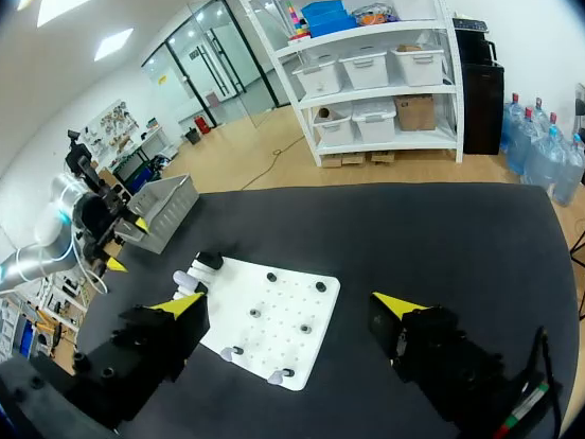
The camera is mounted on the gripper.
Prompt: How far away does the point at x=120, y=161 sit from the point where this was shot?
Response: Approx. 9.7 feet.

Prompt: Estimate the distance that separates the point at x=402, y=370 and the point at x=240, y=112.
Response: Approx. 14.1 feet.

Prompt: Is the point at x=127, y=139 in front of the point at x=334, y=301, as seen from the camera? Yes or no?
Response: No.

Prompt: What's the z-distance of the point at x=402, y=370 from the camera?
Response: Approx. 0.2 feet.

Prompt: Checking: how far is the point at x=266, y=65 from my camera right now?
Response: Approx. 9.5 feet.

